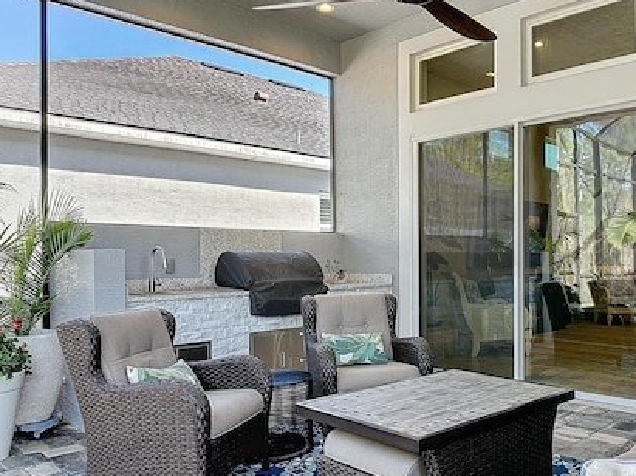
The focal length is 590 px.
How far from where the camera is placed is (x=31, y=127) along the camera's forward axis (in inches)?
195

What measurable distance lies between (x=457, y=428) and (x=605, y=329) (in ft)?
9.64

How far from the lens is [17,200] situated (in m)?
4.85

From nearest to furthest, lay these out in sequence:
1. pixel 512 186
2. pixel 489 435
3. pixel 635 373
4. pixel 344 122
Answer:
pixel 489 435, pixel 635 373, pixel 512 186, pixel 344 122

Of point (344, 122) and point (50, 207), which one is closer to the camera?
point (50, 207)

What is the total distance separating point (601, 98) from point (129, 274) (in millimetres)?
4227

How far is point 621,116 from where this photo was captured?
4521 millimetres

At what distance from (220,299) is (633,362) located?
11.1 feet

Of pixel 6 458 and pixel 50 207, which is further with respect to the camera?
pixel 50 207

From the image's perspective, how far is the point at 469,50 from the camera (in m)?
5.68

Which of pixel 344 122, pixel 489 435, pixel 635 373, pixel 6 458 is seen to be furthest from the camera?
pixel 344 122

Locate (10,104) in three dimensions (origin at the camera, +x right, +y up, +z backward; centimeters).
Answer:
(-238, 104, -487)

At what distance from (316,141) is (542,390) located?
4646mm

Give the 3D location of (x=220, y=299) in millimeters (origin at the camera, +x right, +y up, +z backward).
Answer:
(-794, -509, -4944)

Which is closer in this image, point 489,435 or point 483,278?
point 489,435

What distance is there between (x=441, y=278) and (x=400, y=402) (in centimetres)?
338

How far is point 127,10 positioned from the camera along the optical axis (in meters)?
5.32

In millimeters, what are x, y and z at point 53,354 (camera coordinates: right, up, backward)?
(-1791, -801, -4185)

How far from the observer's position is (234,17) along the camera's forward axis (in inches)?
237

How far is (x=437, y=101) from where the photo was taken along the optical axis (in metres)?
5.99

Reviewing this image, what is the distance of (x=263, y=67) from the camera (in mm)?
6481

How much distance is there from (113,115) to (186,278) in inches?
62.1

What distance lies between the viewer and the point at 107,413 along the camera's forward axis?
2995 mm
